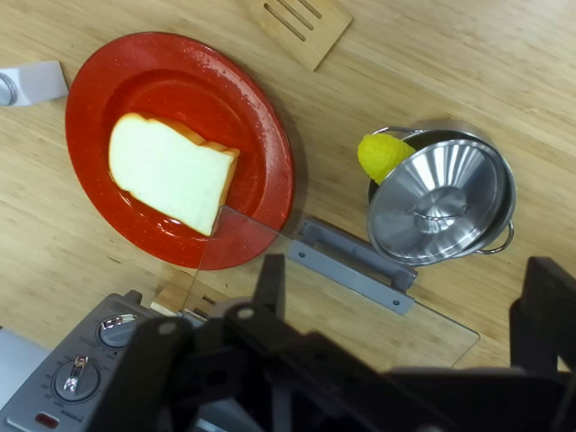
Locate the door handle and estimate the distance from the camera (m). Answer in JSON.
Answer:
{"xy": [347, 276], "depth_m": 0.420}

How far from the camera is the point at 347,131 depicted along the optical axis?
1.389ft

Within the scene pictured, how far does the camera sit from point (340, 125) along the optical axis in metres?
0.423

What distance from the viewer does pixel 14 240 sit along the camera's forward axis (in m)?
0.642

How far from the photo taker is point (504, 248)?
0.432 m

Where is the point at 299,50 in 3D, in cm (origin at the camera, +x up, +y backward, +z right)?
(15.0, -39.9, 1.1)

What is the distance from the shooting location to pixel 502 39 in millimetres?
348

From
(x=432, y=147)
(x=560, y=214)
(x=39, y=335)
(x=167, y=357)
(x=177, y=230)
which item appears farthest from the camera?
(x=39, y=335)

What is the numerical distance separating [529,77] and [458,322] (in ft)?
0.899

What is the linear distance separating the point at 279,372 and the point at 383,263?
0.370 metres

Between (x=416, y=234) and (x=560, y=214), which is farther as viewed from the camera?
(x=560, y=214)

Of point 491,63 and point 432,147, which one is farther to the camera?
point 491,63

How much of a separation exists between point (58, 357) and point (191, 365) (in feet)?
1.257

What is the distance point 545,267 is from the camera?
14.0 cm

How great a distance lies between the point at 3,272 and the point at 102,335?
0.326 meters

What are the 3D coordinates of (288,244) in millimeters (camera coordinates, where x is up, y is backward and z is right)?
(-31, -477, 1)

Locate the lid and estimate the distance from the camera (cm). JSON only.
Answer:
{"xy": [437, 200], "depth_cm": 34.3}

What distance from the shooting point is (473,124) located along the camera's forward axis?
385 millimetres

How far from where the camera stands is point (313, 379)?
84 millimetres
